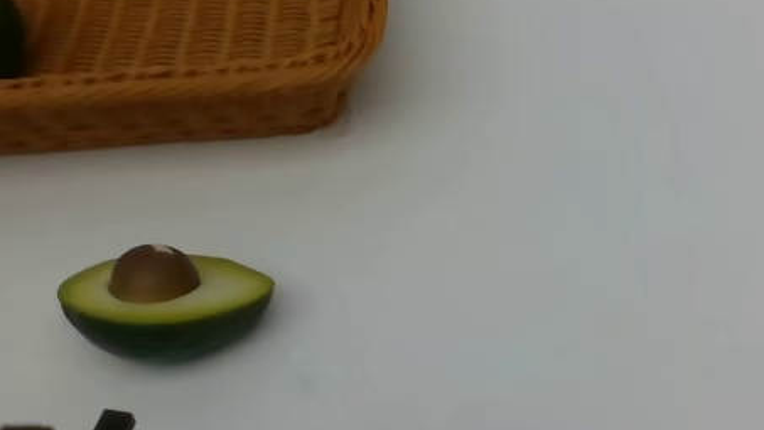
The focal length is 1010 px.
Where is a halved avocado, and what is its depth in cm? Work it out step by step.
Location: (213, 314)
Edges: (59, 287), (258, 320)
Span in the image = √((258 − 59)² + (320 − 287)²) = 202 px
Actual span ≈ 8.8 cm
Distance from the camera = focal length × actual span / span in the image = 1010 × 8.8 / 202 = 44.0 cm
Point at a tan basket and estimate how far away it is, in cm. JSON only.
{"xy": [213, 9], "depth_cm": 63.3}
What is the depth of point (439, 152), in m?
0.535
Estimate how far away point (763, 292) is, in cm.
45.2
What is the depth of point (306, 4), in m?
0.626
